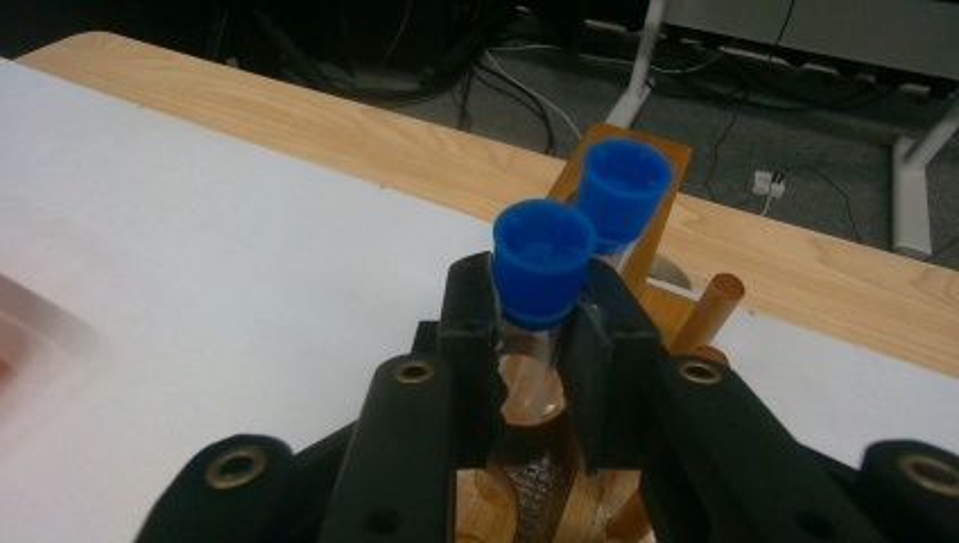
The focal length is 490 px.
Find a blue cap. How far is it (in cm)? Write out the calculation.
Location: (543, 236)
Edges: (539, 329), (545, 200)
Size in pixels = √((545 - 539)² + (329 - 200)²) = 129 px
Actual size ≈ 2.2 cm
Distance = focal length × actual size / size in pixels = 490 × 2.2 / 129 = 8.4 cm
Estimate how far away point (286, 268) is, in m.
0.24
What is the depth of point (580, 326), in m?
0.08
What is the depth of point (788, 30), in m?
1.25
